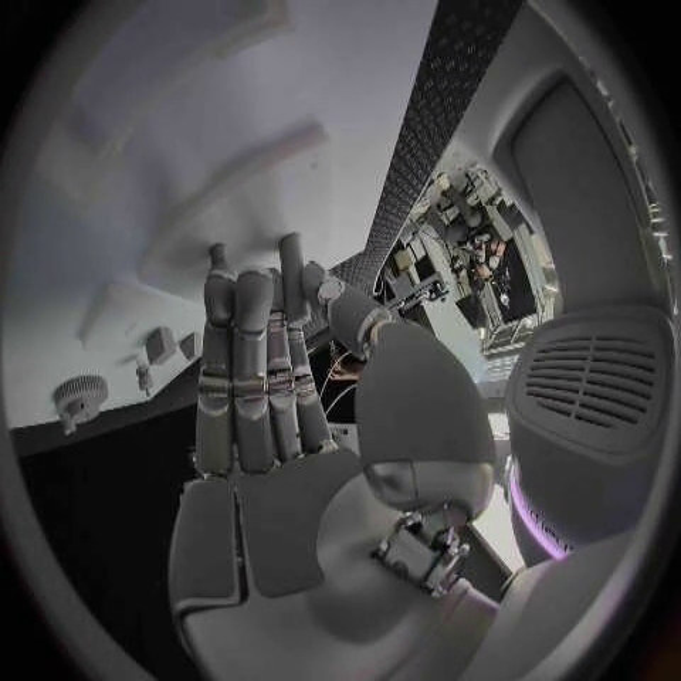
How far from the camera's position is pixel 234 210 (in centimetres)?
7.8

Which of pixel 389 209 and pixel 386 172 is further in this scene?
pixel 389 209

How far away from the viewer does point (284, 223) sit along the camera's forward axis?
0.108 m

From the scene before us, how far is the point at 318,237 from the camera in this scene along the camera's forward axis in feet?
0.490

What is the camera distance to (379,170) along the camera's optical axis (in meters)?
0.111

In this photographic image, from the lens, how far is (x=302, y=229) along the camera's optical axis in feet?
0.413

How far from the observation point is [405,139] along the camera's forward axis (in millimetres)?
96

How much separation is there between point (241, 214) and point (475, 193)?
9.090 feet

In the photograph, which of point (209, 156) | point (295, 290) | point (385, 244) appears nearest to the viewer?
point (209, 156)

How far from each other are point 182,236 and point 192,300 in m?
0.056

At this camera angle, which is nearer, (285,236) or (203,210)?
(203,210)

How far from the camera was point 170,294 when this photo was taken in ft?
0.312

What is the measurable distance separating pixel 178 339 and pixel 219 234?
0.110 meters

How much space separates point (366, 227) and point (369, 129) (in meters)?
0.105

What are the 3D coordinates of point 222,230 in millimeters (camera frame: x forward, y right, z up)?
(83, -59, 45)

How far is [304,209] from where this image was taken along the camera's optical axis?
10.8cm

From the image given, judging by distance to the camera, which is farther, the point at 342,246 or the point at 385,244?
the point at 385,244

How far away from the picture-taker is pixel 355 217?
153 mm

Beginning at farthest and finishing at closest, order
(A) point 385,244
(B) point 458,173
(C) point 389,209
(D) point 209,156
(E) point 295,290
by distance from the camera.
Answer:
(B) point 458,173
(A) point 385,244
(C) point 389,209
(E) point 295,290
(D) point 209,156

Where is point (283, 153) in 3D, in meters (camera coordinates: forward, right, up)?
(0.068, -0.023, 0.066)

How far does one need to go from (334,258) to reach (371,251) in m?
0.081

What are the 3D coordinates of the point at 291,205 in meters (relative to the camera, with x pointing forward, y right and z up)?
(0.098, -0.025, 0.062)

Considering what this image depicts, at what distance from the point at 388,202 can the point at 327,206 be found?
79mm
